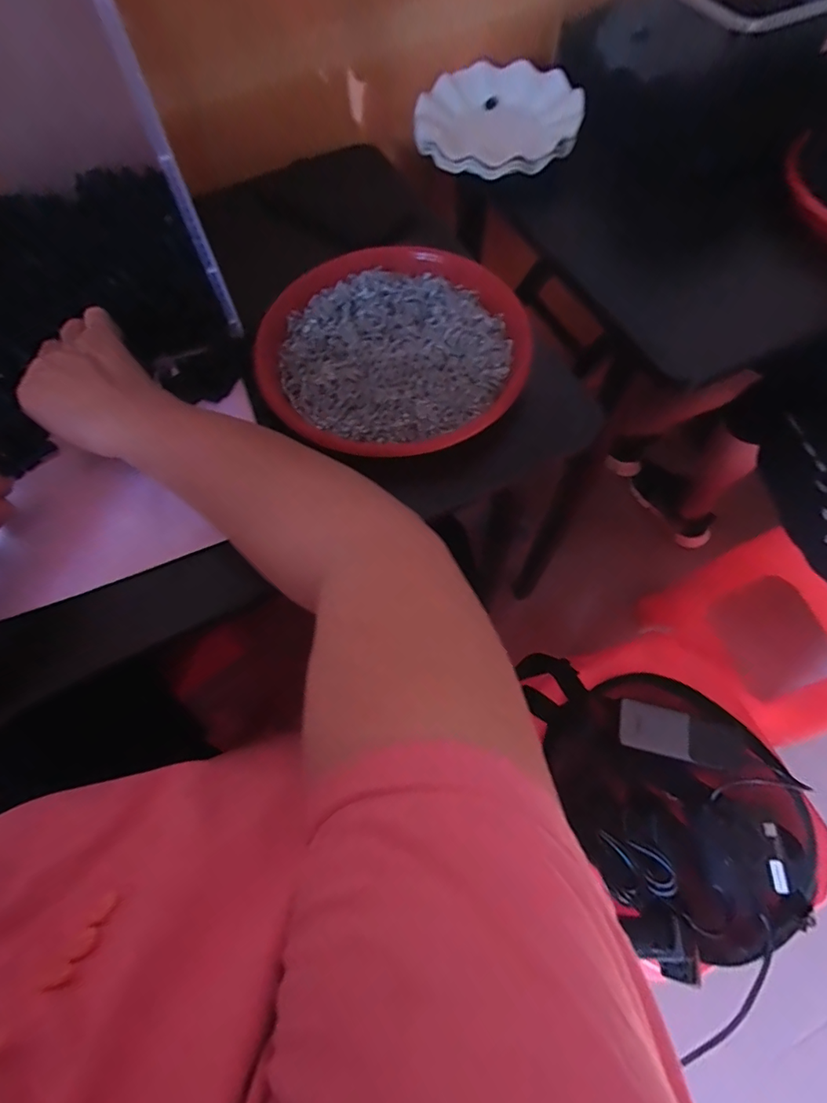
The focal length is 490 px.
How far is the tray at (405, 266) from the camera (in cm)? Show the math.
Edge pixels: (252, 351), (532, 351)
True span ≈ 25.1 cm
Span in the image = 532 − 252 = 280 px
Depth = focal length × true span / span in the image = 490 × 25.1 / 280 = 43.9 cm
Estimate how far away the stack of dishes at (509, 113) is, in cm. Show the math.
Edge pixels: (413, 117), (584, 117)
True span ≈ 19.6 cm
Span in the image = 584 − 413 = 171 px
Depth = focal length × true span / span in the image = 490 × 19.6 / 171 = 56.2 cm
